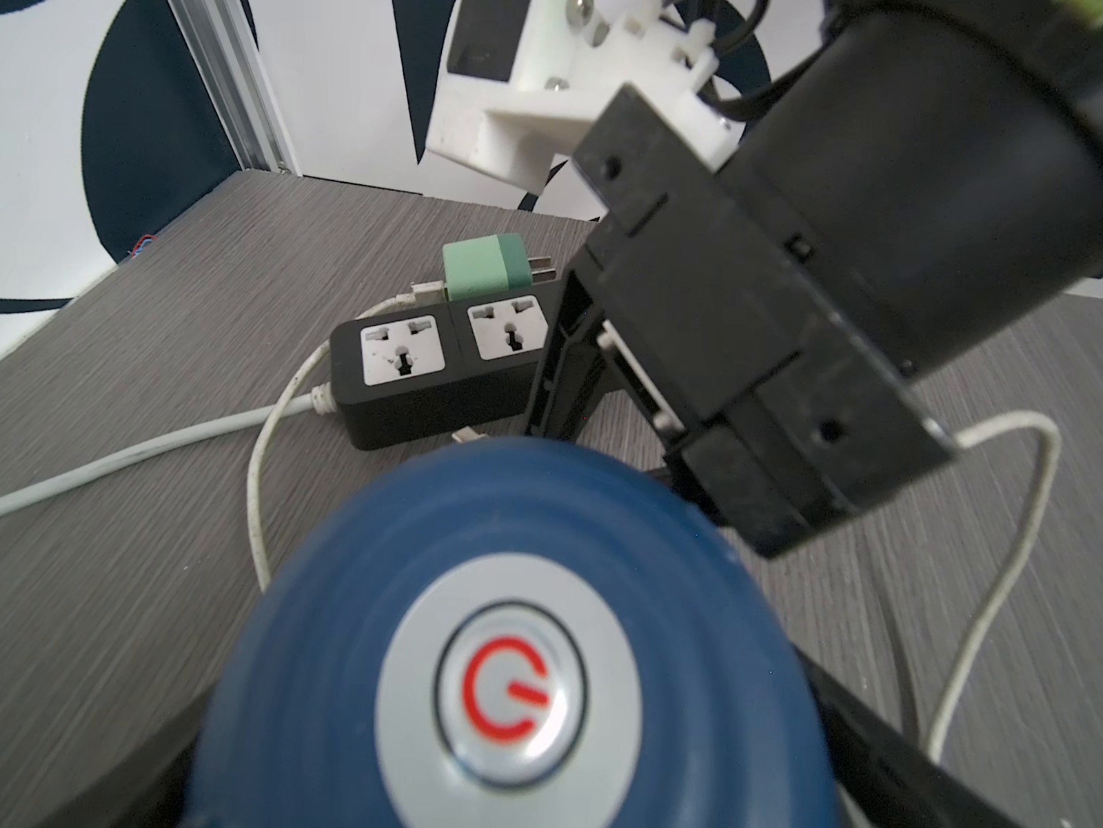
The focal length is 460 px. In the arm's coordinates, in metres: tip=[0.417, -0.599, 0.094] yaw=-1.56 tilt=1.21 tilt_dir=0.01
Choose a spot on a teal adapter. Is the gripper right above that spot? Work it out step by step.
Teal adapter: pixel (486, 275)
Where the gripper would land: (520, 726)
Gap right in the image ≈ -0.015 m
Gap up in the image ≈ 0.182 m
Image right, in the arm's axes = (cos(yaw), sin(yaw)) = (cos(-1.56), sin(-1.56)) = (0.011, -1.000)
Image up, in the arm's axes = (-sin(yaw), cos(yaw)) = (1.000, 0.011)
Move = gap right * image right + gap up * image up = -0.015 * (0.011, -1.000) + 0.182 * (1.000, 0.011) = (0.182, 0.017) m
New position = tip + move = (0.417, -0.599) + (0.182, 0.017) = (0.599, -0.582) m
Distance to move = sqrt(0.182^2 + 0.017^2) = 0.183 m
Lined up (within 0.02 m)? 0.183 >= 0.02, so no
